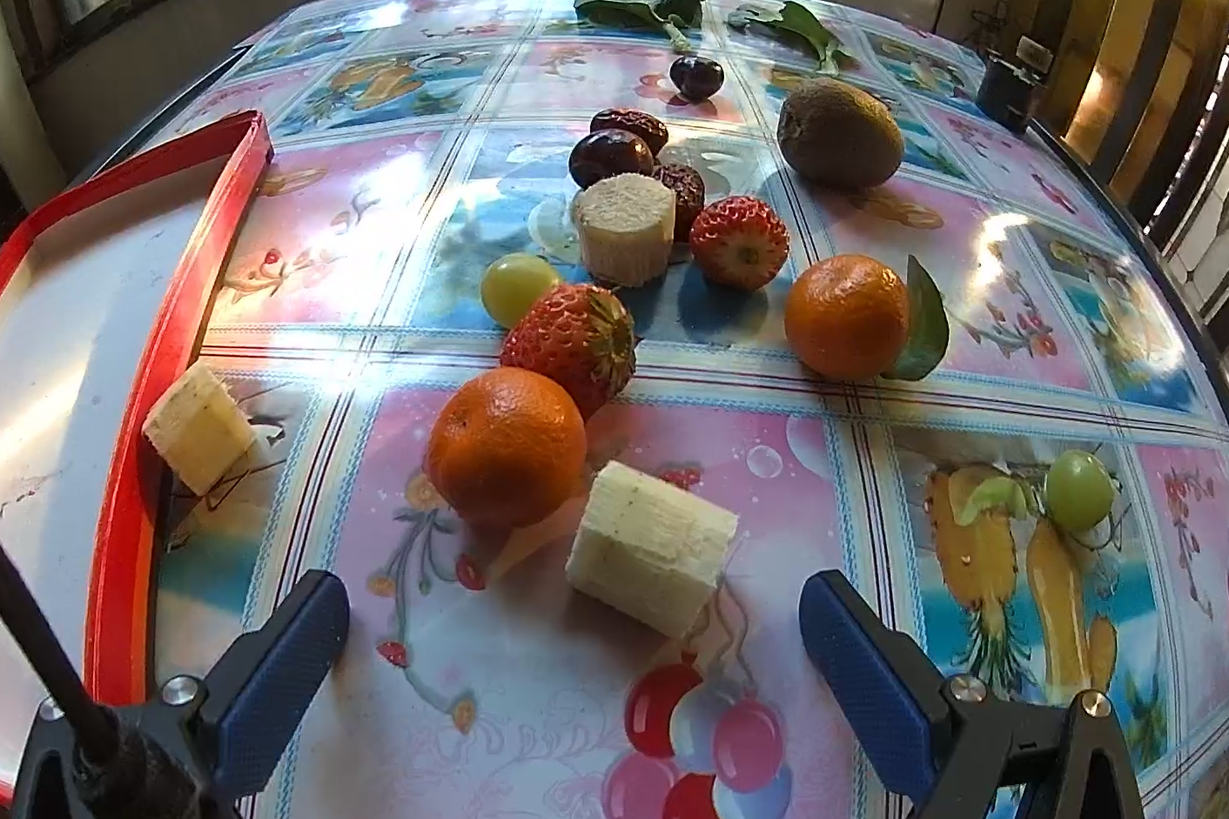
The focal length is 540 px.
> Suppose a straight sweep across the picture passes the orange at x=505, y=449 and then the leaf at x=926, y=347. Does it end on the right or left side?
right
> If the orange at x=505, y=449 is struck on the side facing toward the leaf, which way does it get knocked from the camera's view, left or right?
left
